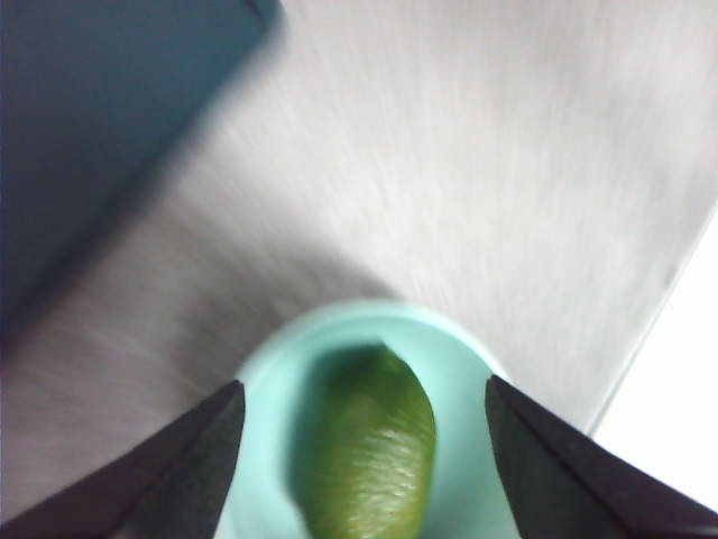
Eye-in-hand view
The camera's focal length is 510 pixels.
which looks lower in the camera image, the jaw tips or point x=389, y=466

point x=389, y=466

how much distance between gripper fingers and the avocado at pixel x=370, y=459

7.3 centimeters

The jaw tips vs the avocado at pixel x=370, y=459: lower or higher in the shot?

higher

